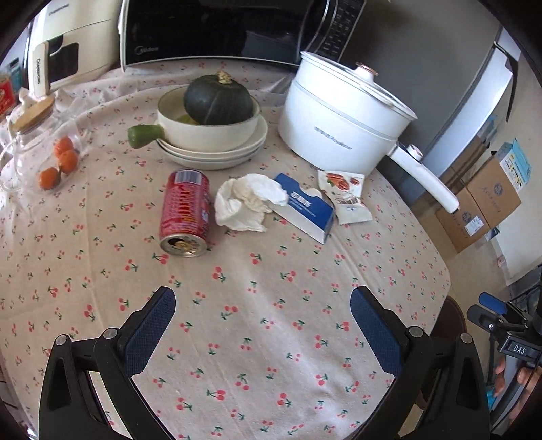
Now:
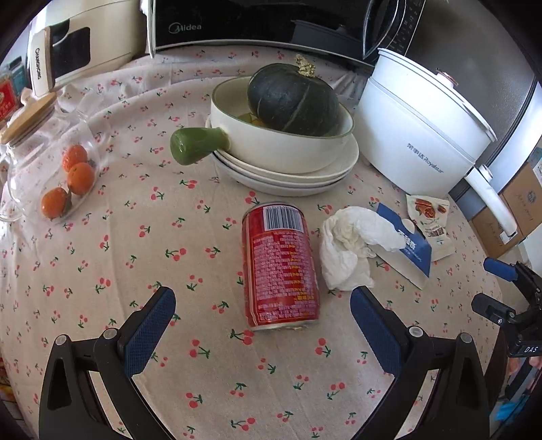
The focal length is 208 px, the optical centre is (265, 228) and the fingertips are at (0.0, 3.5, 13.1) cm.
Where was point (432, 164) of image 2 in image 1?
[339, 142]
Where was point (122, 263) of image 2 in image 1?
[92, 214]
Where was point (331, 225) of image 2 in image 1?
[229, 184]
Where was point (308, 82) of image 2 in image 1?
[221, 88]
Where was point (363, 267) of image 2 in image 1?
[256, 217]
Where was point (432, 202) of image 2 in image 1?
[344, 175]
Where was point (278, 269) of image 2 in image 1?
[176, 203]
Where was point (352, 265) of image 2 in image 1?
[236, 208]
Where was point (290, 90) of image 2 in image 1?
[206, 95]
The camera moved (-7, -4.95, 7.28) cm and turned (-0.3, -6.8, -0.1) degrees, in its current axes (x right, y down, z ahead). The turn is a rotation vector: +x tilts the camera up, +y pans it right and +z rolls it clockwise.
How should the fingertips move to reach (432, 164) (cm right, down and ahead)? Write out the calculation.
In image 1: (339, 142)
Lens distortion: too large to triangulate
Estimated depth ≈ 19.6 cm
Right of the camera ≈ 21.9 cm
Down from the camera ≈ -8.3 cm
Offset = (right, down, depth) - fingertips = (21.9, -8.3, 19.6) - (0.0, 3.5, 13.1) = (21.9, -11.8, 6.5) cm
If I closed now, would that point be between the fingertips? no
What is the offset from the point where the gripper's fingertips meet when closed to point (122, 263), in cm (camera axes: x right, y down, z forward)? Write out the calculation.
In image 1: (92, 214)
Lens distortion: too large to triangulate
Estimated depth ≈ 14.9 cm
Right of the camera ≈ -12.5 cm
Down from the camera ≈ 3.1 cm
Offset = (right, down, depth) - fingertips = (-12.5, 3.1, 14.9) - (0.0, 3.5, 13.1) = (-12.5, -0.4, 1.8) cm
If I closed now, would that point be between the fingertips? no
